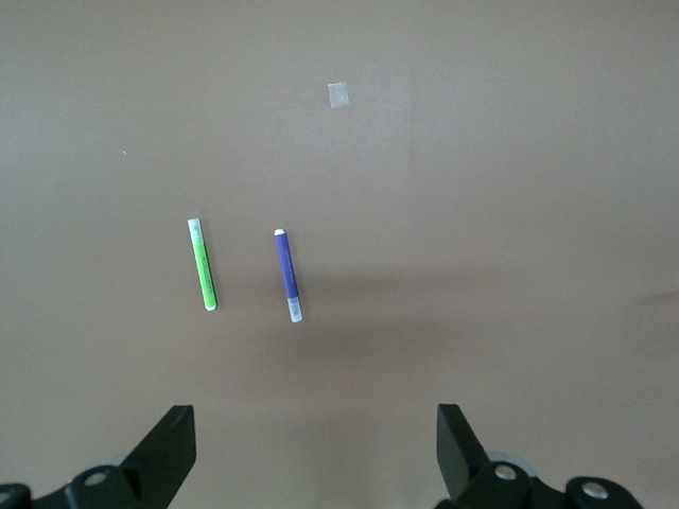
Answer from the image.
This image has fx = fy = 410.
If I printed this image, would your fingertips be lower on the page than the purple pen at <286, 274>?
Yes.
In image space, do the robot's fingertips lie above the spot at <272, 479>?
Yes.
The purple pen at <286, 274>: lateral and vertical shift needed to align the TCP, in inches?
Translate 2.7 inches to the left and 0.2 inches up.
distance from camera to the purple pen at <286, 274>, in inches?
Estimated at 22.8 inches.
